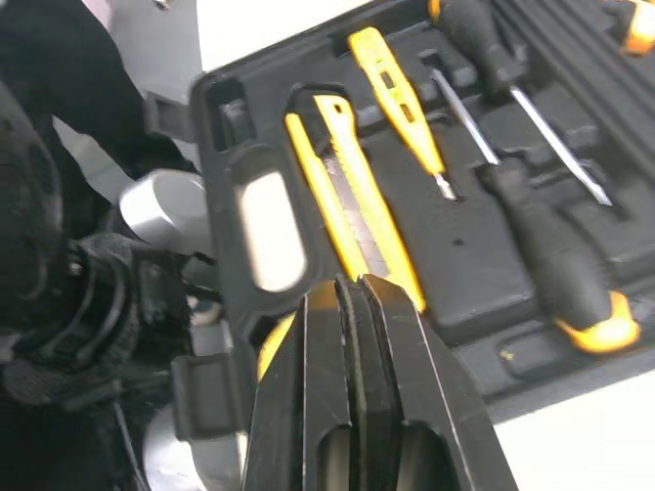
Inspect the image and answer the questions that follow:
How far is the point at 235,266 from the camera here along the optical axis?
18.3cm

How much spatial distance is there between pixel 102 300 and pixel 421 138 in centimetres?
23.7

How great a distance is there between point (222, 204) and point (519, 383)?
151 mm

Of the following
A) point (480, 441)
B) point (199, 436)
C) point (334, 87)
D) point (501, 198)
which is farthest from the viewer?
point (334, 87)

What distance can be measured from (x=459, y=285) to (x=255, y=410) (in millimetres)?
121

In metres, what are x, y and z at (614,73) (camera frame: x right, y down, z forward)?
(0.126, -0.077, 0.172)

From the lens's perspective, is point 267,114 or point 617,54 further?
point 267,114

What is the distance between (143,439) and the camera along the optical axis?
0.294 meters

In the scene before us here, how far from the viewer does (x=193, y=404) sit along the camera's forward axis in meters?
0.138

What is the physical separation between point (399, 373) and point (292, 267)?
14.0 centimetres

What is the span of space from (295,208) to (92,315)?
176 mm

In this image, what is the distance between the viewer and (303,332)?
0.071 metres

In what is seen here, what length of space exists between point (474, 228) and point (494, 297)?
3.1cm

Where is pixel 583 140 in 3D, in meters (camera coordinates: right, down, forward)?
(0.111, -0.047, 0.171)

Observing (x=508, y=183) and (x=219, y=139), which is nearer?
(x=508, y=183)

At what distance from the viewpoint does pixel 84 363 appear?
0.927ft

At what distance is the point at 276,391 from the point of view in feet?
0.205

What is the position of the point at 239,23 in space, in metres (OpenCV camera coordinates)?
(-0.066, -0.171, 0.301)

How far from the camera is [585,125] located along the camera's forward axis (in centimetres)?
17.5

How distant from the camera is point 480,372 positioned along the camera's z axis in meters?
0.149

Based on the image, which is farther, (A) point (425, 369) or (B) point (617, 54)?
(B) point (617, 54)

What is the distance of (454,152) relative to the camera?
0.190 m

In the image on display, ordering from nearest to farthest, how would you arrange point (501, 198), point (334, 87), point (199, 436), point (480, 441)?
point (480, 441), point (199, 436), point (501, 198), point (334, 87)
